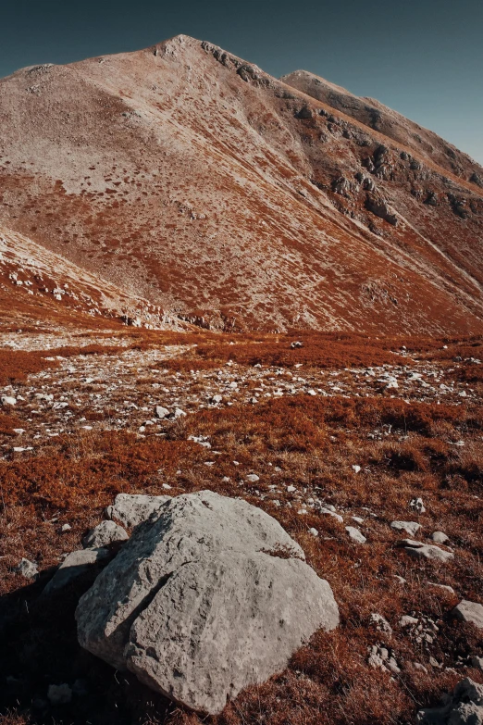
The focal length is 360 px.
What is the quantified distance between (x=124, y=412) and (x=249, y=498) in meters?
7.51

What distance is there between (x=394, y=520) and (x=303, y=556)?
2.97 m

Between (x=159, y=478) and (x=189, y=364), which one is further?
(x=189, y=364)

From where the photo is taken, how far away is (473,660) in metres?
5.04

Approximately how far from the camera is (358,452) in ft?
38.0

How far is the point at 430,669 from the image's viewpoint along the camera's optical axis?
495 cm

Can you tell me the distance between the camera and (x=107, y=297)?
5712 cm

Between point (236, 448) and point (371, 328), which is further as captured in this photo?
point (371, 328)

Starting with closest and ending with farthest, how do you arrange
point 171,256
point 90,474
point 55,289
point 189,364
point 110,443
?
point 90,474, point 110,443, point 189,364, point 55,289, point 171,256

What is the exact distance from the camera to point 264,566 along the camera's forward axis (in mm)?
5434

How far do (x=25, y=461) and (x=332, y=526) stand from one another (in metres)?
8.50

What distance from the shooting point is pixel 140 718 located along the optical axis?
4340 millimetres

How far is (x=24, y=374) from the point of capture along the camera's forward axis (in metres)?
19.0

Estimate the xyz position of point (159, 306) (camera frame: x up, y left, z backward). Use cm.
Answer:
(970, 1431, -6234)

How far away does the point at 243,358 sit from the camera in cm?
2555

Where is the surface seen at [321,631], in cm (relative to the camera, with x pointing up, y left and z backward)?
(-403, -120, -536)

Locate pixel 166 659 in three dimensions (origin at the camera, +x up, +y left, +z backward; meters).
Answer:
(-3.69, 0.94, -4.43)

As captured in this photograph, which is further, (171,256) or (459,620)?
(171,256)

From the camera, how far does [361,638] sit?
17.7 feet

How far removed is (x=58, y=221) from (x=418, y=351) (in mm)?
77558

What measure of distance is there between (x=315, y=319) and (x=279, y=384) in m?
55.6

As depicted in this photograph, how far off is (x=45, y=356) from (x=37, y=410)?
34.4ft

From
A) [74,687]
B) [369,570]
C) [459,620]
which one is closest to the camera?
[74,687]
